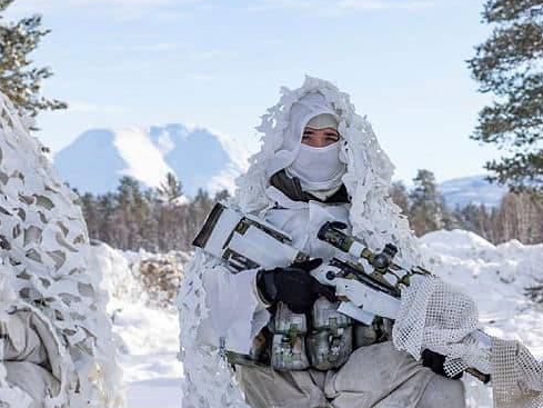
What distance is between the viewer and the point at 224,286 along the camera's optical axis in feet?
15.4

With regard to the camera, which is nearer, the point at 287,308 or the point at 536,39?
the point at 287,308

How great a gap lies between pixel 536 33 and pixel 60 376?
1859 centimetres

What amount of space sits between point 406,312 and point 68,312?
1769 millimetres

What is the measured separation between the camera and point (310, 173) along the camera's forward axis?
16.0 ft

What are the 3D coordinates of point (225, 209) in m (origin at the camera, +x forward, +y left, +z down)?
(4.87, 0.22, 0.03)

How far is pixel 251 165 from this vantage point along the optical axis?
503 centimetres

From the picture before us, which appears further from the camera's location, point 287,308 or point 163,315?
point 163,315

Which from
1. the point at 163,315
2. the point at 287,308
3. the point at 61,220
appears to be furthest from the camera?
the point at 163,315

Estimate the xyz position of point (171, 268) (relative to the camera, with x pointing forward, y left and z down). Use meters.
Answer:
(24.13, 2.38, 1.54)

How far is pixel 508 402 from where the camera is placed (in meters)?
4.24

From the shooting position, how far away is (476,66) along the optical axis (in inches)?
833

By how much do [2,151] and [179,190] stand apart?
57.4 metres

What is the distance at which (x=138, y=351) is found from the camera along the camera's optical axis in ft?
49.9

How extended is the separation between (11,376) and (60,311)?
0.27 m

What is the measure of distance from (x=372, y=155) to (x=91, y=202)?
58.1 meters

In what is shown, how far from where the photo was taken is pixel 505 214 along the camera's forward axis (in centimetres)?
5961

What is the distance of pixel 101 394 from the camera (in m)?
3.20

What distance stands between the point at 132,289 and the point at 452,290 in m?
17.3

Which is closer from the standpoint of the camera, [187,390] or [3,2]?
[187,390]

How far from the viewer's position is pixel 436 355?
442 centimetres

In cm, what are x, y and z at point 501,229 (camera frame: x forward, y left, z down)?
(6104, -1355, 155)

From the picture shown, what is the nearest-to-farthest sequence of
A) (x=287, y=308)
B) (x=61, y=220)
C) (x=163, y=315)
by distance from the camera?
(x=61, y=220) < (x=287, y=308) < (x=163, y=315)
